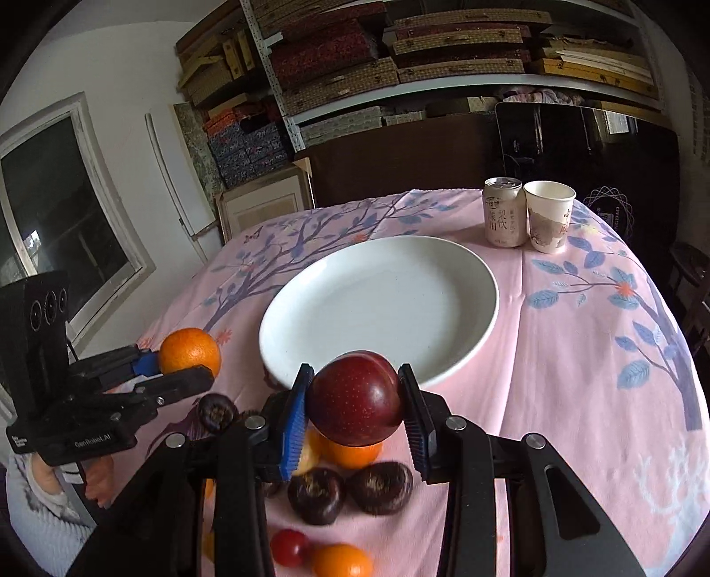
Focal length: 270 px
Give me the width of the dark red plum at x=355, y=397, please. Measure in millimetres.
Approximately 34 millimetres.

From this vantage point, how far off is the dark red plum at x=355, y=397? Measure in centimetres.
Depth: 9.0 centimetres.

